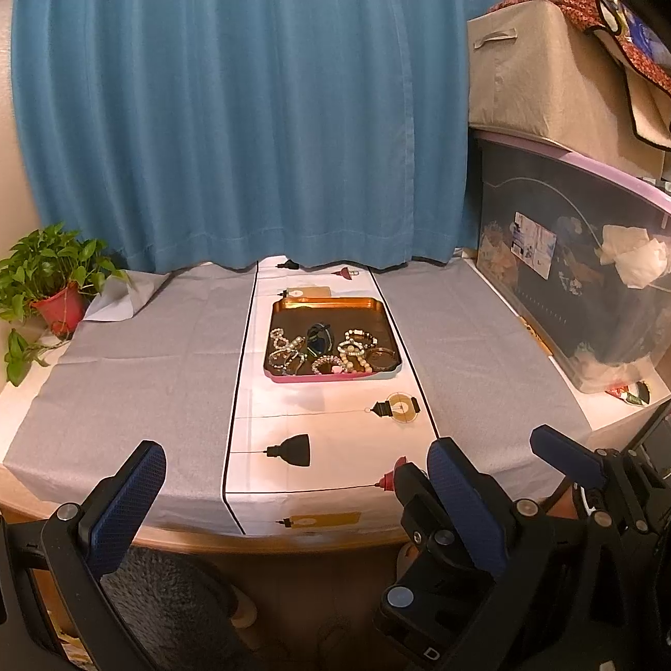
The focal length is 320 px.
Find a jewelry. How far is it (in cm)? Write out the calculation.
Position in the image: (373, 352)
Endpoints: (365, 359), (399, 359)
Apparent size = 399 - 365 = 34 px
Physical size ≈ 6.5 cm
Distance = focal length * physical size / apparent size = 320 * 6.5 / 34 = 61.2 cm
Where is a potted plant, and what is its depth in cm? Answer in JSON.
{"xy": [52, 269], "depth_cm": 60.4}
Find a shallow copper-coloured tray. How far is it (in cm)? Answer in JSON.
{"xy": [345, 313], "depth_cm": 71.5}
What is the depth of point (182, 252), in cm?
86.9
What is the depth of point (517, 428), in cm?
43.1
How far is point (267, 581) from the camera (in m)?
0.699
